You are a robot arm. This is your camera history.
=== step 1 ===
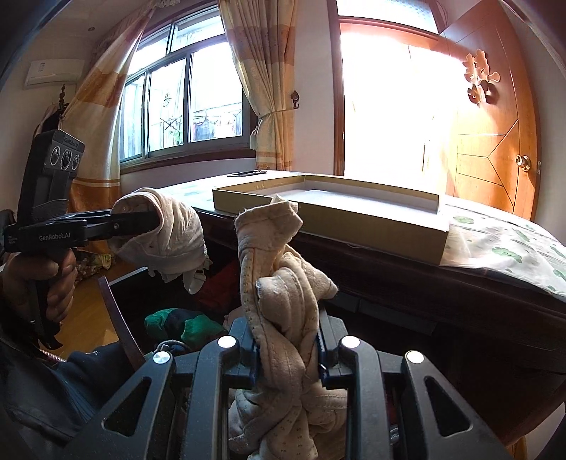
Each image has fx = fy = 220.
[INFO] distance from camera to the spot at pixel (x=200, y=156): 1376 mm
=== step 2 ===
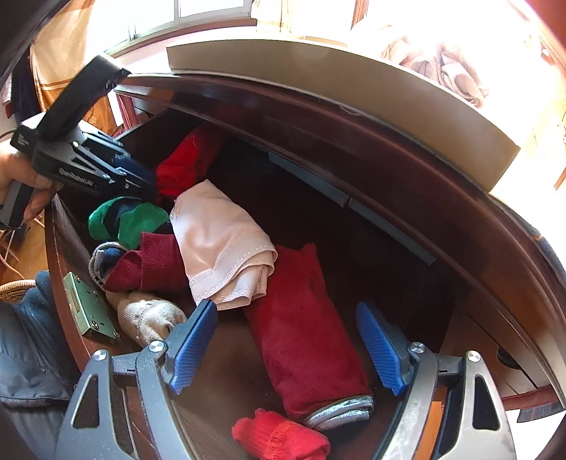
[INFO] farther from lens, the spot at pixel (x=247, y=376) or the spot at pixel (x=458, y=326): the spot at pixel (x=247, y=376)
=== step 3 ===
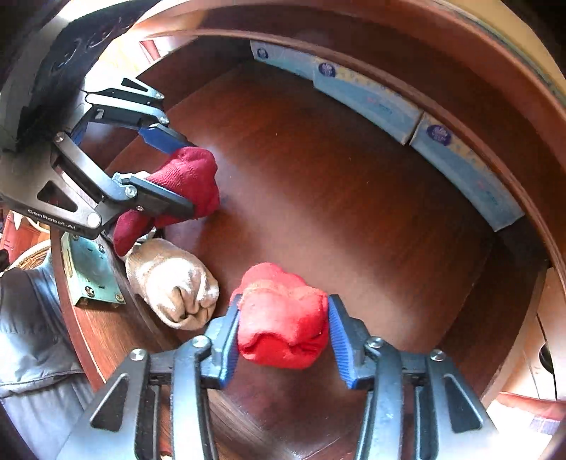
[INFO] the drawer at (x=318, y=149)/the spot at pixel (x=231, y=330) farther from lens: the drawer at (x=318, y=149)
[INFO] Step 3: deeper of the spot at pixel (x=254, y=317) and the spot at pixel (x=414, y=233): the spot at pixel (x=414, y=233)
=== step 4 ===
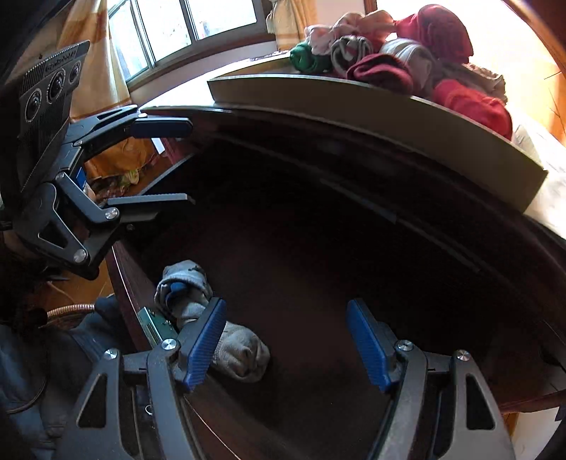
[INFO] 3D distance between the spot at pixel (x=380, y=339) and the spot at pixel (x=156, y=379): 84 mm
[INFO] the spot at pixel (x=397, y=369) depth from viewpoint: 62 mm
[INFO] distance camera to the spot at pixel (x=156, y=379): 50 mm
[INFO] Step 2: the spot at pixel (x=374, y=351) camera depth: 90 mm
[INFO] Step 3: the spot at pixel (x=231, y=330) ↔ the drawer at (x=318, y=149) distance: 160 mm
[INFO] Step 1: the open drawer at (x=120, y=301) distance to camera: 241 mm
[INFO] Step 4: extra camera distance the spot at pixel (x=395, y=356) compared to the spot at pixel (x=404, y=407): 24 mm
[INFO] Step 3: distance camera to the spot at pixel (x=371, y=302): 137 mm
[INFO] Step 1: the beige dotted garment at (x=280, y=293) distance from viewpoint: 86 mm
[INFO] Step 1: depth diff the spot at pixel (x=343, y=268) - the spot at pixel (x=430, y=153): -998 mm
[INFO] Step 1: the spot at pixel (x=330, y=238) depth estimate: 202 mm
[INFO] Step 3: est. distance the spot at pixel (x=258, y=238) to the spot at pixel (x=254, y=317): 79 mm
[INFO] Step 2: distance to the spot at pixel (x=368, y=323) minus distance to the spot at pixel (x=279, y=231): -241 mm
